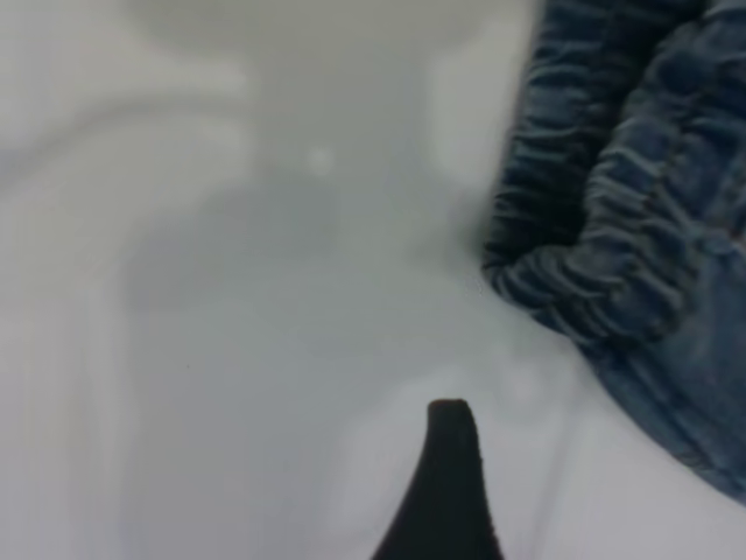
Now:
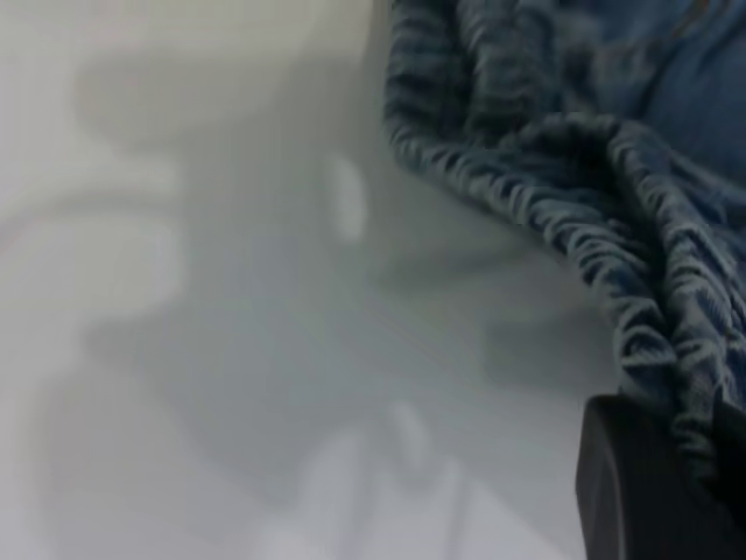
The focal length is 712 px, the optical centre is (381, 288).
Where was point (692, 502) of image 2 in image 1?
on the gripper
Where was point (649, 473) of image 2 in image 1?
on the gripper
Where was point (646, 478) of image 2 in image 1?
on the gripper
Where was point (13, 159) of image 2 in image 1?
out of view
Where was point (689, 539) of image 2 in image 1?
on the gripper
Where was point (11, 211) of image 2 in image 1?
out of view
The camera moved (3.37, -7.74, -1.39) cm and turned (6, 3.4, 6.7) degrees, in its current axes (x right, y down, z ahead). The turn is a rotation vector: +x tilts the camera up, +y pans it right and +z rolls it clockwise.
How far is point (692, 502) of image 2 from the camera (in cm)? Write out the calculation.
Same point in image 1: it moves with the camera, so can't triangulate
Estimated depth ~ 9.4 cm
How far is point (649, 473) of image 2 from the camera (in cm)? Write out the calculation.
Same point in image 1: it moves with the camera, so can't triangulate
Estimated depth ~ 10.1 cm
